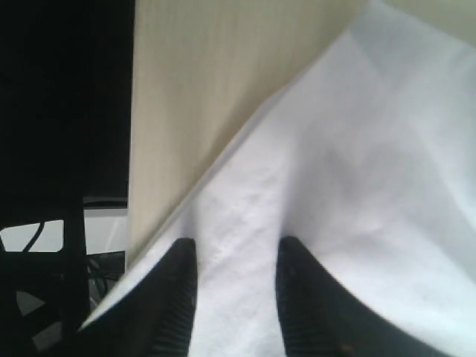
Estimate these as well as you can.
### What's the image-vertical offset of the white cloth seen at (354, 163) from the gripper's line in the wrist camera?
That's 1.4 inches up, gripper frame.

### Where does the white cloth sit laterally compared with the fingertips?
1.3 inches to the right to line up with the white cloth.

